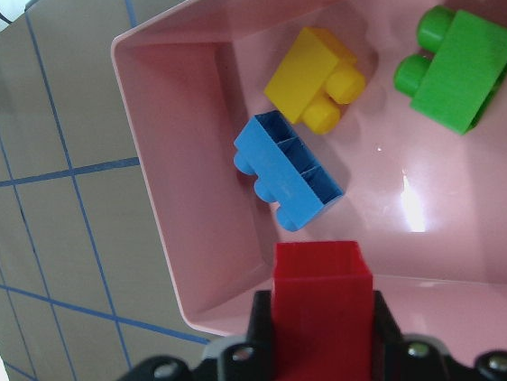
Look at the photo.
* **the block seen at 271,153 max extent:** 95 millimeters.
* **the block seen at 271,153_width:** 59 millimeters.
* **the block seen at 271,153 depth estimate:** 341 millimeters.
